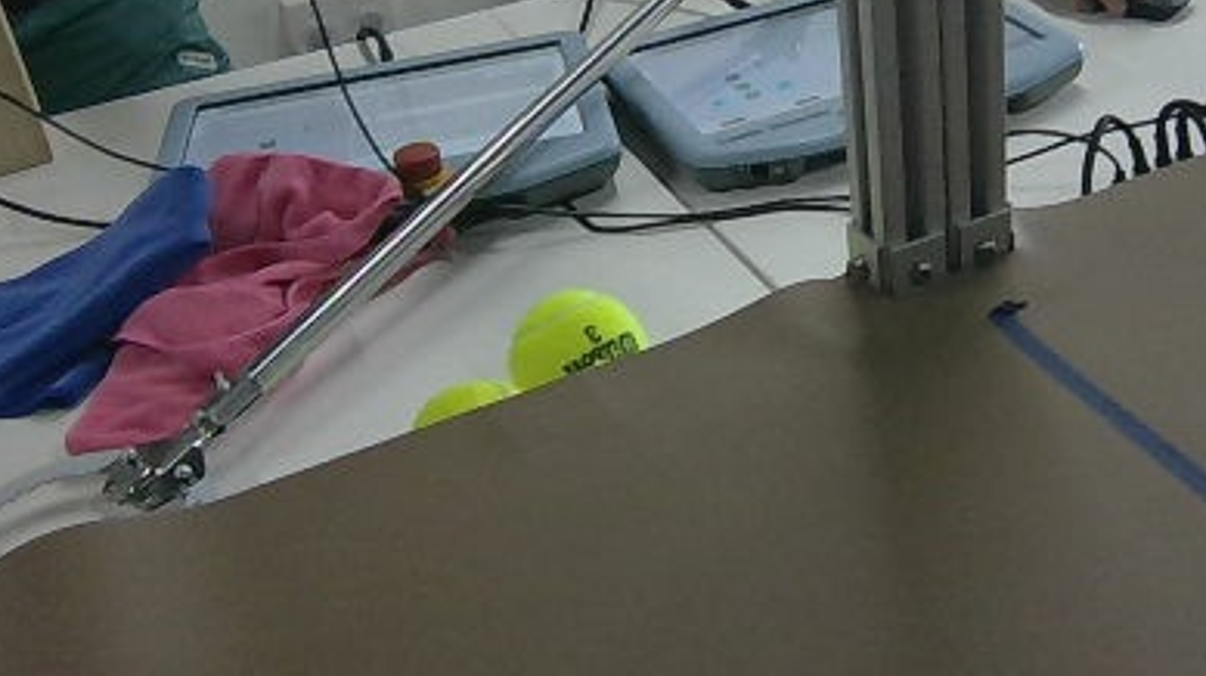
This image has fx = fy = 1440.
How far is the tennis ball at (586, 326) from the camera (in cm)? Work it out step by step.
Real span ≈ 6.1 cm
Edges: (511, 352), (631, 311)
Span in the image = √((631 − 511)² + (352 − 311)²) = 127 px
Depth = focal length × real span / span in the image = 1440 × 6.1 / 127 = 69.2 cm
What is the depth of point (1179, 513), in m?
0.482
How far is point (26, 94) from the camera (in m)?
1.027
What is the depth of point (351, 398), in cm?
75.2
